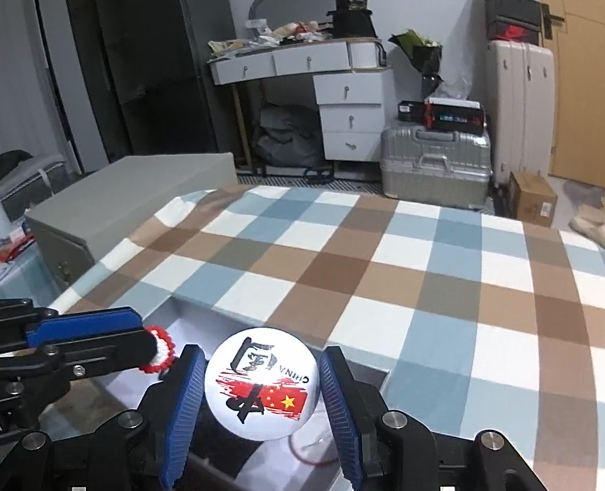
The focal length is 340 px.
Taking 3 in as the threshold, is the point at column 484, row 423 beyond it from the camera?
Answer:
yes
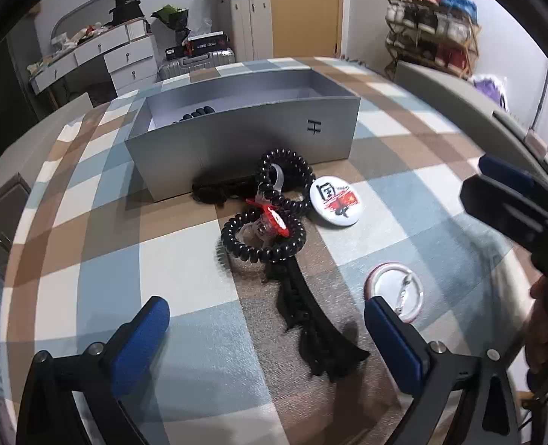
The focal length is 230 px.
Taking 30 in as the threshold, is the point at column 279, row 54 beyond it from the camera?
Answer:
yes
